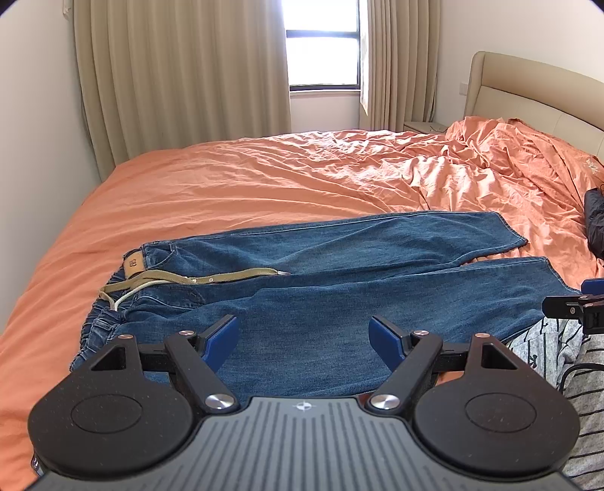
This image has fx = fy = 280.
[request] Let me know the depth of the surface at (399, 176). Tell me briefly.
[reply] Along the camera's viewing axis, the surface at (399, 176) is 0.827 metres out.
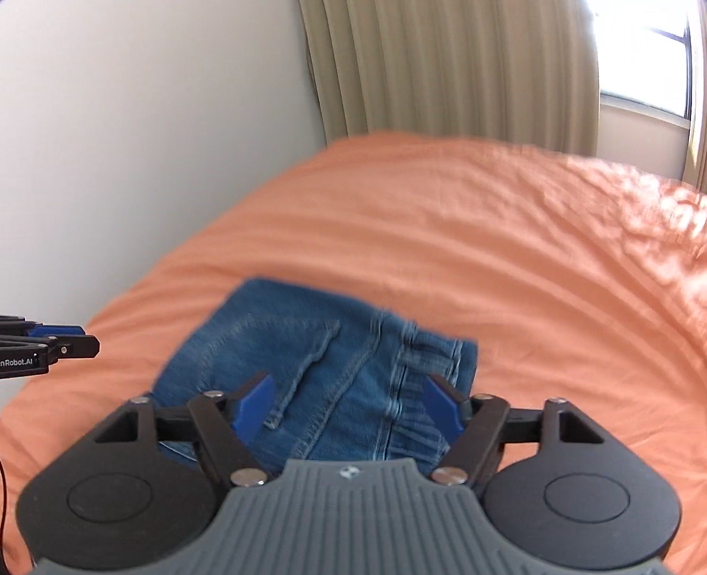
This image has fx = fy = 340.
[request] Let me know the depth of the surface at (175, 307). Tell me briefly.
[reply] Along the camera's viewing axis, the surface at (175, 307) is 0.468 metres out.
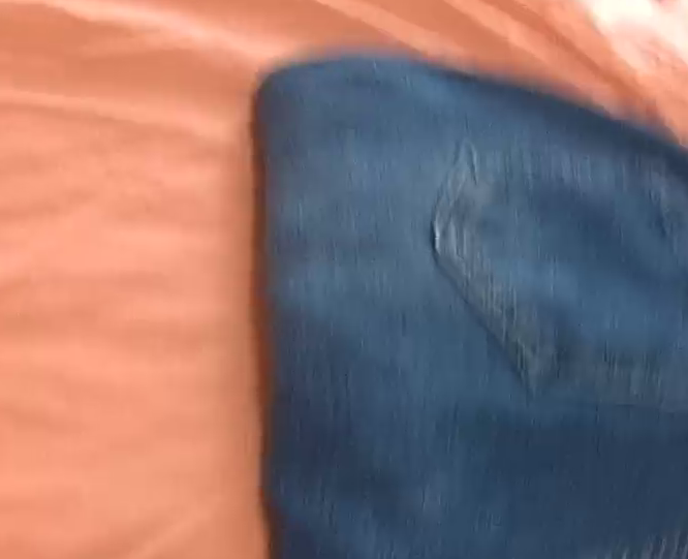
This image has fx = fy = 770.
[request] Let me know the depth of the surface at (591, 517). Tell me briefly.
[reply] Along the camera's viewing axis, the surface at (591, 517) is 0.277 metres out.
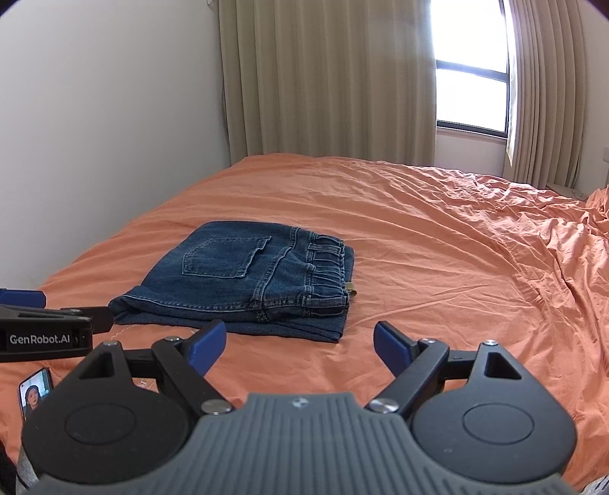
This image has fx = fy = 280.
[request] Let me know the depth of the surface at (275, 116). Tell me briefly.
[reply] Along the camera's viewing axis, the surface at (275, 116) is 1.726 metres out.
